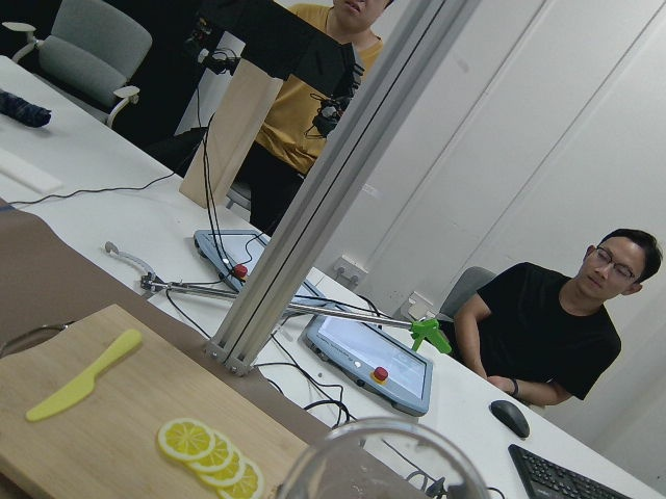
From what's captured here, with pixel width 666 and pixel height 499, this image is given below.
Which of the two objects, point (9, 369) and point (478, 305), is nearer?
point (9, 369)

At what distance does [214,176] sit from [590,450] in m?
1.252

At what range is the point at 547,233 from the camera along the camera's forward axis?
7.787 ft

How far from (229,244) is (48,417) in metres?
0.701

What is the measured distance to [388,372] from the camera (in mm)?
1035

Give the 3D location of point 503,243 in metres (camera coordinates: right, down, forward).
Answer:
(0.854, -0.021, 2.435)

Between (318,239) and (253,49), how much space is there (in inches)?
30.78

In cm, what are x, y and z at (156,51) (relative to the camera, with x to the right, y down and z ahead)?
(-88.5, -98.0, 239.5)

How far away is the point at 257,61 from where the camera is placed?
1.181 m

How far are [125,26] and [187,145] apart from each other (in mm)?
1167

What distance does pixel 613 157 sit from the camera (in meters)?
2.219

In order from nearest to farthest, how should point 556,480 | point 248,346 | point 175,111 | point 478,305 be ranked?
point 248,346 < point 556,480 < point 478,305 < point 175,111

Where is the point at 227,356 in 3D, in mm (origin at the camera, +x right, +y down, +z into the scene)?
(-144, 146, 650)

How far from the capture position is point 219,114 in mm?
1242

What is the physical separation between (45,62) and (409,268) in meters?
2.072

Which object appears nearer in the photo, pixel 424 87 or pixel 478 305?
pixel 424 87

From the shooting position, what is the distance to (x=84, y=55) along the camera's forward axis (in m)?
2.318

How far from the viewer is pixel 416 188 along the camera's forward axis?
2.460 m

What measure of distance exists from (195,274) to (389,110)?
0.641 m

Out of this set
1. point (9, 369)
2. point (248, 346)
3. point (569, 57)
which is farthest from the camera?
point (569, 57)

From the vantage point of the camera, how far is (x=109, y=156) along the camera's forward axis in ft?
4.167

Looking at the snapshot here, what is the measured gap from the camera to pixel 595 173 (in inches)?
88.74

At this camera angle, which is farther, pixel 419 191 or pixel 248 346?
pixel 419 191
